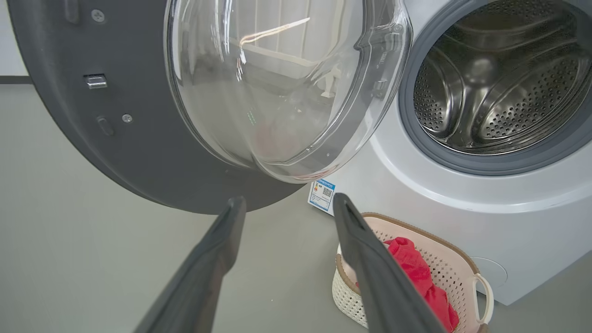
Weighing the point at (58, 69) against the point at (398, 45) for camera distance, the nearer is the point at (58, 69).
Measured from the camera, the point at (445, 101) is 67.4 centimetres away.
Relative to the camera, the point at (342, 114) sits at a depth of 36.0 centimetres.
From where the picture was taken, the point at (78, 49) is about 13.0 centimetres away.
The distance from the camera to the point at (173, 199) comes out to 22.8 centimetres.
